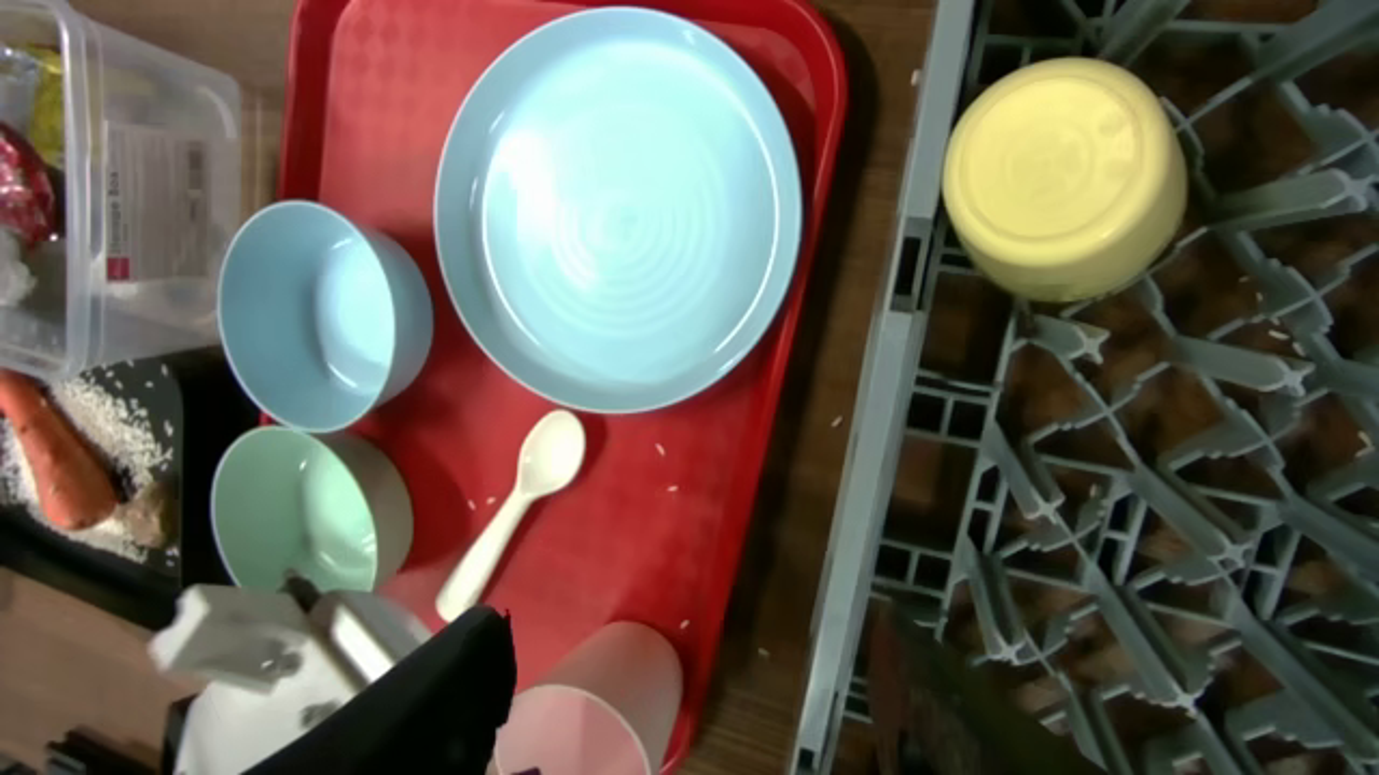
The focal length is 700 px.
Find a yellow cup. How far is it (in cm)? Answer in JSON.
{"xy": [1065, 171], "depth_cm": 19.1}
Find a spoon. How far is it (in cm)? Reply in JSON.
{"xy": [552, 448], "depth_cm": 36.6}
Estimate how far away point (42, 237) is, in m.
0.449
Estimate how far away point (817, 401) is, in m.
0.331
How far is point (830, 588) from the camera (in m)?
0.239
